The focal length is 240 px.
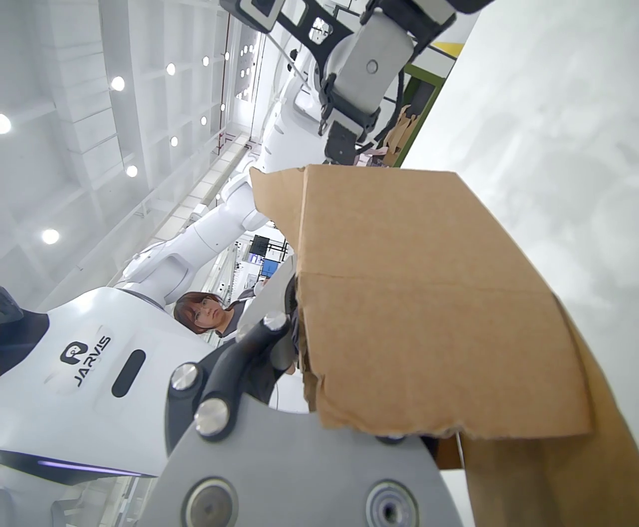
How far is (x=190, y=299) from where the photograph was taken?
3.354 feet

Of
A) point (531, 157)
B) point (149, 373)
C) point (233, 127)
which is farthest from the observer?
point (233, 127)

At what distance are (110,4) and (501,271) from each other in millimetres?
5780

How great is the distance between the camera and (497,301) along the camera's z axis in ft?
0.201

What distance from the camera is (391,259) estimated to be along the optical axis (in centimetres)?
7.2

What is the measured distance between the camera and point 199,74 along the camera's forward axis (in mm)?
5573

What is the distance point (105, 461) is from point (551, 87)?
2.454 feet

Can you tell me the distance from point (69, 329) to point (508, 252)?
517 mm

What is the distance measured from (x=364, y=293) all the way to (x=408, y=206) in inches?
1.96

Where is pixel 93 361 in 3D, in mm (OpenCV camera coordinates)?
(-304, 159, 308)

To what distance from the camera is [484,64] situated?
0.363 metres

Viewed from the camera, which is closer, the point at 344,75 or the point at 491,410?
the point at 491,410

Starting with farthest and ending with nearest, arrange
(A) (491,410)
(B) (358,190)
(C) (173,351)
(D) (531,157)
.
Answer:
(C) (173,351) > (D) (531,157) > (B) (358,190) > (A) (491,410)

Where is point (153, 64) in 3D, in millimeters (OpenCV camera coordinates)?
(-3049, -3531, 4312)

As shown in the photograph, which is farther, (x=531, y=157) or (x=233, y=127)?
(x=233, y=127)

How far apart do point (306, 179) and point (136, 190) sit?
244.78 inches

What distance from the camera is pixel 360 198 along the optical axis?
0.096 meters

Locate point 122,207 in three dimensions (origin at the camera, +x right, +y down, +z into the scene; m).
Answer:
(-3.885, -0.822, 4.719)

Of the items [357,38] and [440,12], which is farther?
[357,38]

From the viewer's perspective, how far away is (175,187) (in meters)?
5.976

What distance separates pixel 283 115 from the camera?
0.322 m

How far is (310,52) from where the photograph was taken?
0.238 meters

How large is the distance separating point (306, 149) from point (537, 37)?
1.136ft
